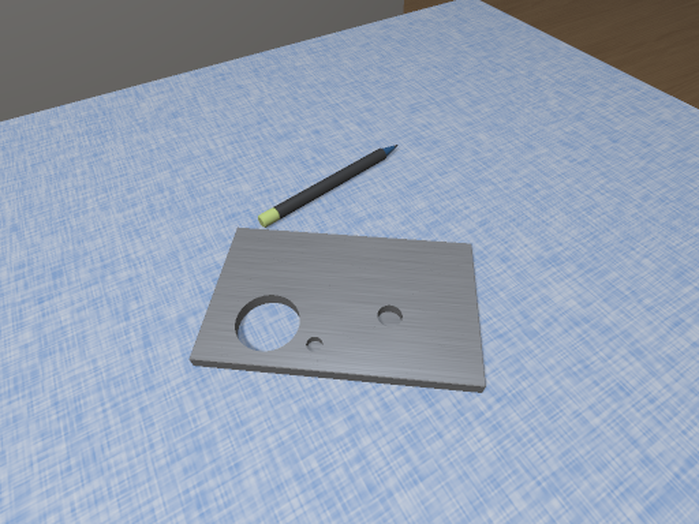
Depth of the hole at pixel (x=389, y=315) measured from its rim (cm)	0.7
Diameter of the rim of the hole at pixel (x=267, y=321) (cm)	3.8
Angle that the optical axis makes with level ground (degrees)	51
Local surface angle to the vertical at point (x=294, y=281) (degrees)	90
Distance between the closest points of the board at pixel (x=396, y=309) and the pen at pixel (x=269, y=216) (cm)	0.7
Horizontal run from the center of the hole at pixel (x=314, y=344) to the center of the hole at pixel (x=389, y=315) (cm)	4.8
